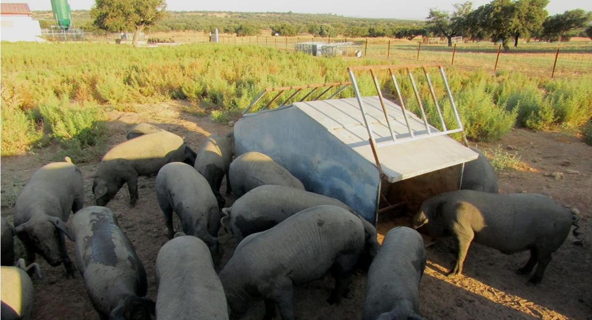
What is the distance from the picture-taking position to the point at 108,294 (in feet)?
11.0

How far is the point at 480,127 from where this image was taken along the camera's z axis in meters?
9.48

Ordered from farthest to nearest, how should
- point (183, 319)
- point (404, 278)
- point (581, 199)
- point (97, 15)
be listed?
point (97, 15) → point (581, 199) → point (404, 278) → point (183, 319)

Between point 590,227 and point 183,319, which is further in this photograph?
point 590,227

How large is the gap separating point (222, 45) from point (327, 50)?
25.0 ft

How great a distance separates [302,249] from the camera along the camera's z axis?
3684 mm

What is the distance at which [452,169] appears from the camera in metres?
5.42

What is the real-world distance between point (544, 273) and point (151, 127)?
290 inches

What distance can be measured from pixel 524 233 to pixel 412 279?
1793 mm

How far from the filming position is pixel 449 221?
4.53 m

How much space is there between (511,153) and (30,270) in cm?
908

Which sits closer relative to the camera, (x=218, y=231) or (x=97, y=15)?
(x=218, y=231)

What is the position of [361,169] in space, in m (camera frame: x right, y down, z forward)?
(0.81, 0.11, 4.60)

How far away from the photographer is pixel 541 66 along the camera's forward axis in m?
20.2

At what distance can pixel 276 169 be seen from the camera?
5.31 m

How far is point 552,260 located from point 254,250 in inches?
155

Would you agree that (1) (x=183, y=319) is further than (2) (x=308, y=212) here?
No

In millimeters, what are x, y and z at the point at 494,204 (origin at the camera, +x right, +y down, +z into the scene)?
(2392, 531, 4531)

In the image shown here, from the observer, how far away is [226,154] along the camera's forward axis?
6.66 m

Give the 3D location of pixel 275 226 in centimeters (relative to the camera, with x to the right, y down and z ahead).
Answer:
(-21, 68, 384)

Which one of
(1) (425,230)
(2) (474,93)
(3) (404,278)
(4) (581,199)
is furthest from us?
(2) (474,93)

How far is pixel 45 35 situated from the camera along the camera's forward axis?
152 feet

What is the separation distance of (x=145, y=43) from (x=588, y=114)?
3691 centimetres
